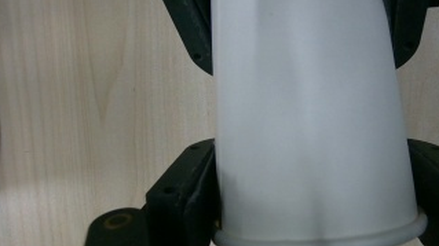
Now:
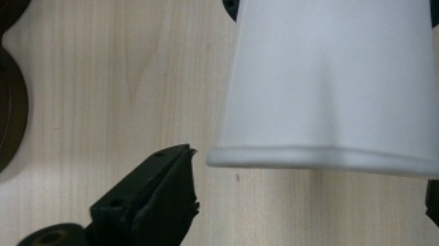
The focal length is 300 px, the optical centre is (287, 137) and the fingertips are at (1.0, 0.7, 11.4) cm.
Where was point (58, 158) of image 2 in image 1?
[33, 181]
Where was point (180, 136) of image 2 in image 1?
[155, 151]
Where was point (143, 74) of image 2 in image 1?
[112, 90]
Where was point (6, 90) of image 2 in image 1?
out of view
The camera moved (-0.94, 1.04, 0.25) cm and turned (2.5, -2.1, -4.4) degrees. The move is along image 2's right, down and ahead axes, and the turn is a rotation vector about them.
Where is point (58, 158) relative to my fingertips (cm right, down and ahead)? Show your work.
In image 1: (33, 181)
Lens distortion: small
Without the rotation = (33, 181) rotated by (-2.5, 2.1, 4.4) degrees = (47, 174)
Shift in y = 174 - 158 = 16 px
Pixels from centre = 174 - 137 = 37 px
Depth = (focal length × move down - pixels from centre × move ahead) / shift = (300 × 1.04 - 37 × 0.25) / 16 = (312 - 9.25) / 16 = 302.75 / 16 = 18.9 cm
Right of the camera ≈ -14.6 cm
Down from the camera ≈ 1.3 cm
Offset = (right, down, depth) - fingertips = (-14.6, 1.3, 18.9) - (1.0, 0.7, 11.4) = (-15.6, 0.6, 7.5) cm
Between the fingers? no
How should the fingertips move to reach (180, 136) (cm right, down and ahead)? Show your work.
In image 1: (155, 151)
Lens distortion: small
Without the rotation = (155, 151) rotated by (-2.5, 2.1, 4.4) degrees = (166, 154)
Shift in y = 154 - 136 = 18 px
Pixels from centre = 154 - 137 = 17 px
Depth = (focal length × move down - pixels from centre × move ahead) / shift = (300 × 1.04 - 17 × 0.25) / 18 = (312 - 4.25) / 18 = 307.75 / 18 = 17.1 cm
Right of the camera = (x - centre x) × depth / focal length = (180 - 287) × 17.1 / 300 = -6.1 cm
Down from the camera = (y - centre y) × depth / focal length = (136 - 137) × 17.1 / 300 = -0.1 cm
Offset = (right, down, depth) - fingertips = (-6.1, -0.1, 17.1) - (1.0, 0.7, 11.4) = (-7.1, -0.8, 5.7) cm
Between the fingers? no
